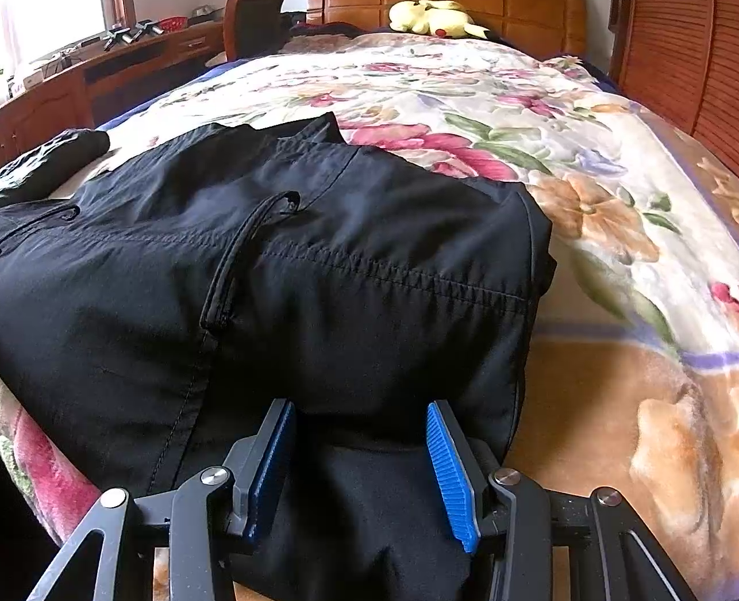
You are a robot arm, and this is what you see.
Could you estimate how far the black garment seen at (306, 273) is from the camera? Give it in cm. Answer: 12.7
From this vantage point, how far off is point (468, 404)? Give it in cm. Answer: 12.2
If I'm looking through this camera, how far away is point (650, 420)? Give it in cm. Answer: 13.6
Now find how far point (669, 326) is from the black garment seen at (306, 273). Give it in cm. Answer: 24.1
How far away from the viewer does point (474, 320) sit? Give it in cm. Answer: 12.3
